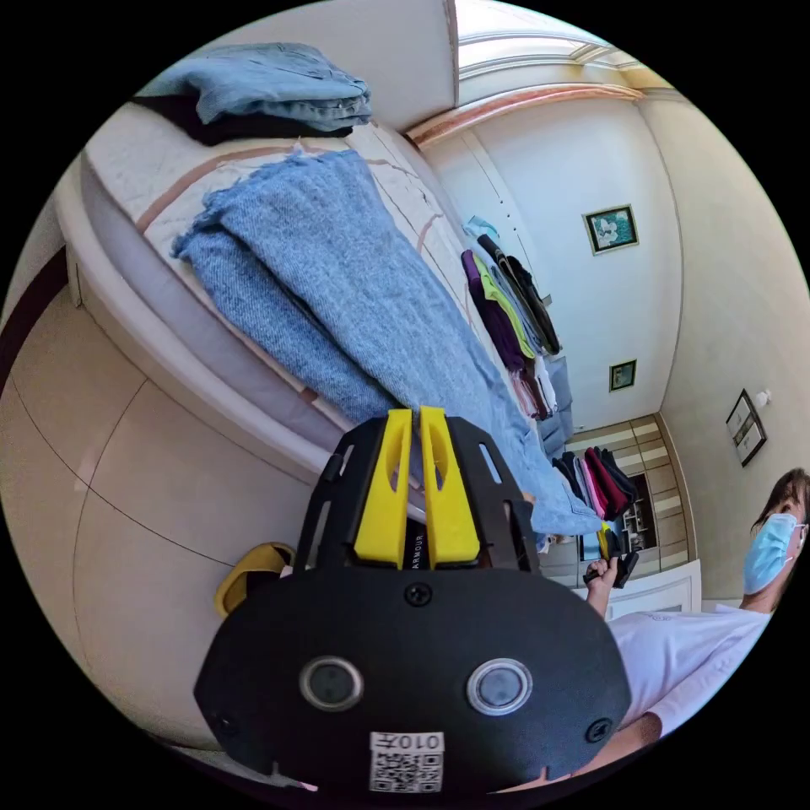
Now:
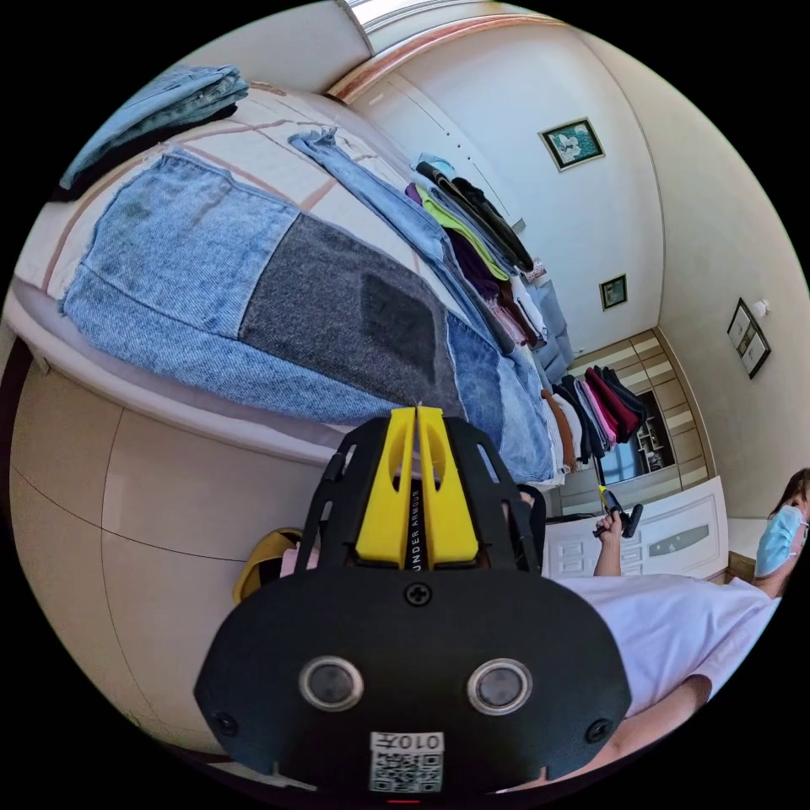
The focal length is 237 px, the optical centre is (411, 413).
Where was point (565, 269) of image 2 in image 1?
[581, 348]
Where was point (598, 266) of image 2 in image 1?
[612, 349]
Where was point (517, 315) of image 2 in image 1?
[534, 390]
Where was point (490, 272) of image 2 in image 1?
[520, 349]
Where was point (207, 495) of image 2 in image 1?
[206, 489]
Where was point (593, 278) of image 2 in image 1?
[605, 360]
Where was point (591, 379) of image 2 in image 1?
[589, 458]
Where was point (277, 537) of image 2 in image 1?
[269, 550]
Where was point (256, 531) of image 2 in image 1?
[244, 537]
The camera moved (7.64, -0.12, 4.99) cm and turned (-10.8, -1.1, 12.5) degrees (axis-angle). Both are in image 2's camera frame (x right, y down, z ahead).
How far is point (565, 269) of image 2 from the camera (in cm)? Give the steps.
Match in image 1: (581, 348)
Lens distortion: too large to triangulate
Depth ≈ 222.6 cm
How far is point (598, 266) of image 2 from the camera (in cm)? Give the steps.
Match in image 1: (612, 349)
Lens distortion: too large to triangulate
Depth ≈ 206.9 cm
